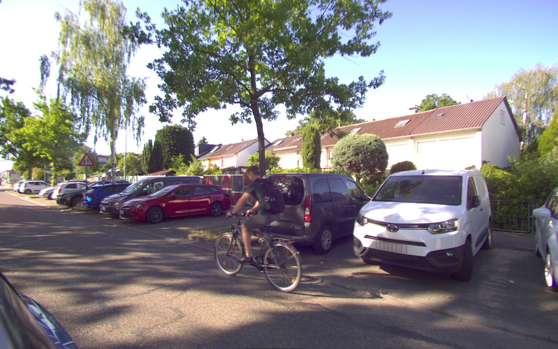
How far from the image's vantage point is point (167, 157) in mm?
34760

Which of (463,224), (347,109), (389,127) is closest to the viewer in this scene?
(463,224)

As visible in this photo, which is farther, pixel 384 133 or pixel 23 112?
pixel 23 112

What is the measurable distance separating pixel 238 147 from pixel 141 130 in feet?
99.7

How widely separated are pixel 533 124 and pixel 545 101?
2593 mm

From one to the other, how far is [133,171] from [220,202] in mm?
22041

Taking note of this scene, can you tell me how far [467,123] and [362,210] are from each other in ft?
68.8

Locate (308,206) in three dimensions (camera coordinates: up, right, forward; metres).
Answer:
(-0.43, 0.46, 3.91)

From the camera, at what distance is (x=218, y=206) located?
1287 centimetres

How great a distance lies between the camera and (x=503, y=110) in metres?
23.7

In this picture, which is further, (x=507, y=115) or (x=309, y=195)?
(x=507, y=115)

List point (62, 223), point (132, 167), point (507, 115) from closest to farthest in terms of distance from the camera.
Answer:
point (62, 223), point (507, 115), point (132, 167)

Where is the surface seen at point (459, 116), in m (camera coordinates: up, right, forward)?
(4.50, 14.99, 23.56)

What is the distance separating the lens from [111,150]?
17917mm

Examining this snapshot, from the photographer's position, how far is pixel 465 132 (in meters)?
21.6

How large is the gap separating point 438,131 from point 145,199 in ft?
70.2

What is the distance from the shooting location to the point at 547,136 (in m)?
21.1

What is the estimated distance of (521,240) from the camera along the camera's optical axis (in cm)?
719

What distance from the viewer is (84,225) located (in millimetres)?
10932

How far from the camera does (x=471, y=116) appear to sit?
22366mm

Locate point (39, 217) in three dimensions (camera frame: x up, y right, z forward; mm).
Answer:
(-1984, -10814, 13302)

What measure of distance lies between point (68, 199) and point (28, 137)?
14.0 meters

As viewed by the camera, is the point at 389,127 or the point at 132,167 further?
the point at 132,167
